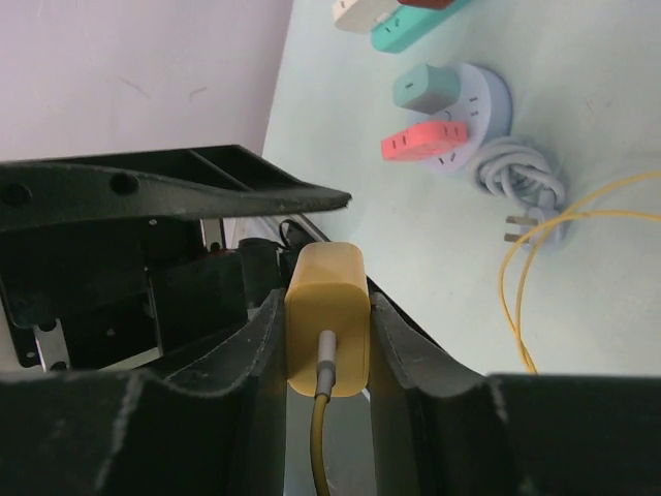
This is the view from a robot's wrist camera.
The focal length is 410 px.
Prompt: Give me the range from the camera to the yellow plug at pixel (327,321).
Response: Around 12.7 cm

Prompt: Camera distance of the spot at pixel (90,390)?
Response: Around 3.5 cm

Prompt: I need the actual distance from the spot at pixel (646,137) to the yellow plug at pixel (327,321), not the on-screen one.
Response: Around 27.4 cm

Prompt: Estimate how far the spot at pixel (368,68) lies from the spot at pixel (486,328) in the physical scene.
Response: Around 33.5 cm

